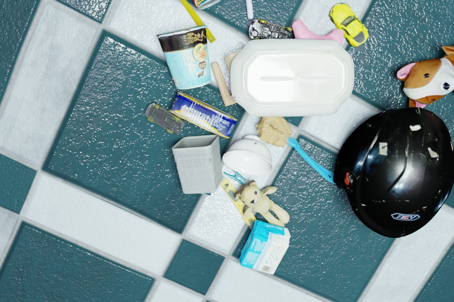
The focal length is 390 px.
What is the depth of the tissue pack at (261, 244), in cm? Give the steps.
Opposite edges: (272, 224), (257, 270)
Actual span: about 11.8 cm
Span in pixels = sqrt((272 - 257)^2 + (270 - 224)^2) = 48 px
Depth = focal length * actual span / span in pixels = 390 * 11.8 / 48 = 95.9 cm
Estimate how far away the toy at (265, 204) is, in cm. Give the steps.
Opposite edges: (235, 198), (287, 212)
Actual span: about 12.7 cm
Span in pixels = sqrt((287 - 235)^2 + (212 - 198)^2) = 54 px
Depth = focal length * actual span / span in pixels = 390 * 12.7 / 54 = 91.7 cm
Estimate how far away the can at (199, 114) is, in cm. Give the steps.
Opposite edges: (173, 101), (233, 129)
Actual span: about 14.8 cm
Span in pixels = sqrt((233 - 173)^2 + (129 - 101)^2) = 66 px
Depth = focal length * actual span / span in pixels = 390 * 14.8 / 66 = 87.5 cm
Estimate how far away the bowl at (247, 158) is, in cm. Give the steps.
Opposite edges: (222, 157), (271, 157)
Actual span: about 11.2 cm
Span in pixels = 271 - 222 = 49 px
Depth = focal length * actual span / span in pixels = 390 * 11.2 / 49 = 89.1 cm
